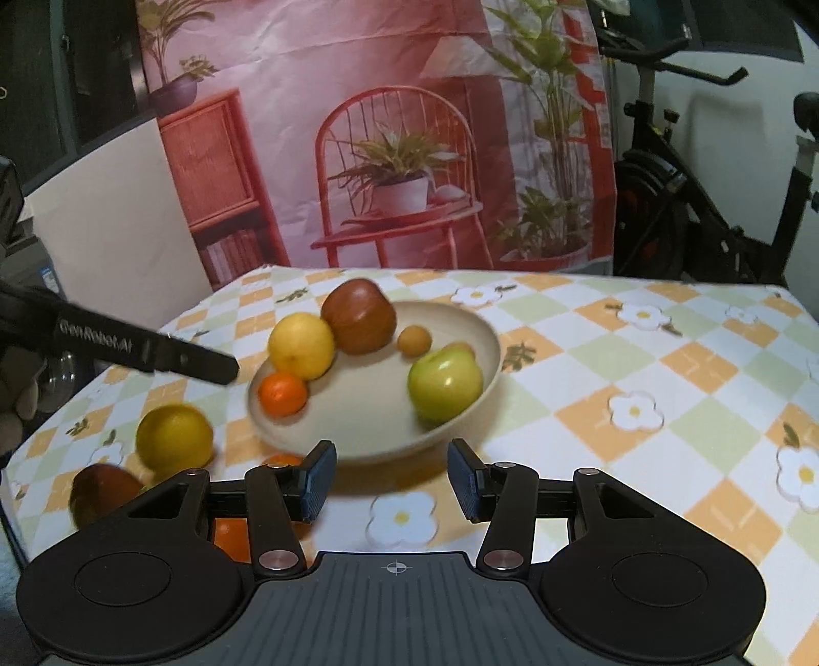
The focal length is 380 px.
Question: Counting sideways only, which of the reddish fruit @ (103, 492) or the tangerine @ (283, 393) sits farther from the right side of the frame?
(A) the reddish fruit
(B) the tangerine
Answer: (A)

Question: Which way in the image would the green apple @ (446, 384) need to slide to cover the reddish fruit @ (103, 492), right or left?
(A) right
(B) left
Answer: (B)

Question: From the camera's view, to catch the partly hidden orange @ (231, 533) before it topples sideways into the red apple @ (359, 318), put the support on its right or left side?
(A) left
(B) right
Answer: (B)

Question: Sliding the camera sideways to get the partly hidden orange @ (231, 533) out of the shot quickest, which way should it move, left or right?
(A) left
(B) right
Answer: (B)

